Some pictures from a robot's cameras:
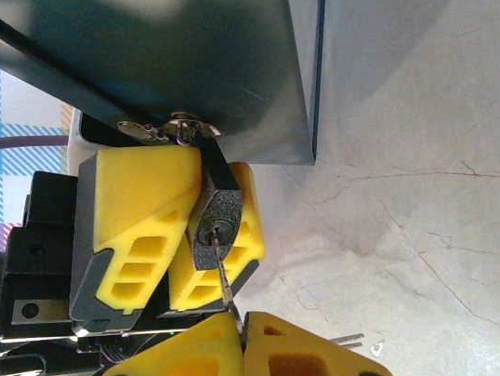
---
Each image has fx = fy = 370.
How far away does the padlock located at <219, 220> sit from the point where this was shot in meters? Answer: 0.101 m
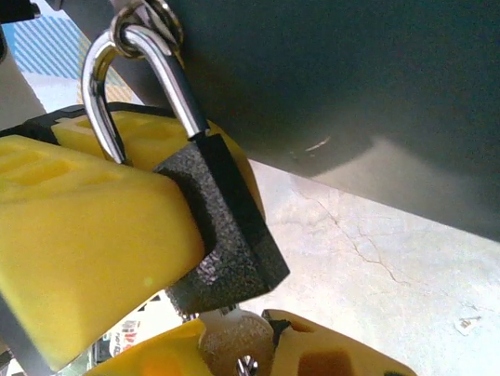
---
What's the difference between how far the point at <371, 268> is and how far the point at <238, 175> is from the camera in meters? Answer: 0.126 m
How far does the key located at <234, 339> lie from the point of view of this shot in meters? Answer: 0.075 m
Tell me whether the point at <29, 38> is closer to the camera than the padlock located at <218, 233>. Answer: nope
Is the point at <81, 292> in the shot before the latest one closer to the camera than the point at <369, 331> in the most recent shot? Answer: yep
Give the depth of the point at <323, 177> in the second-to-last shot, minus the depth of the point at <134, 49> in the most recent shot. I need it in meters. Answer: 0.140 m
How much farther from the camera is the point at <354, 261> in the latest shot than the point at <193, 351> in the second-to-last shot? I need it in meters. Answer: 0.130 m
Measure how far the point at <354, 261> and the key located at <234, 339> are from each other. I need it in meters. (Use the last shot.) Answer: 0.139 m
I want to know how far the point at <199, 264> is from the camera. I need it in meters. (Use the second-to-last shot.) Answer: 0.110 m
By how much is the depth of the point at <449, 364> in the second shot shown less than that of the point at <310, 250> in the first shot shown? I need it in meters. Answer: 0.080 m
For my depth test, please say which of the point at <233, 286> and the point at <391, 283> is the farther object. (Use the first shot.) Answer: the point at <391, 283>
